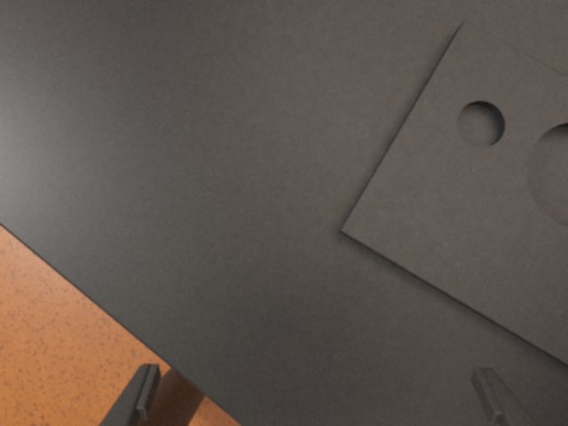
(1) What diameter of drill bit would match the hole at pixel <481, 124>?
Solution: Roughly 2.4 centimetres.
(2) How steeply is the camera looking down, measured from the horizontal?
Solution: Roughly 85°.
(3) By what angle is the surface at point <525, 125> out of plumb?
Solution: Roughly 90°.
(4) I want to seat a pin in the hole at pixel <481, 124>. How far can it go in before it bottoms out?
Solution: Roughly 0.6 centimetres.
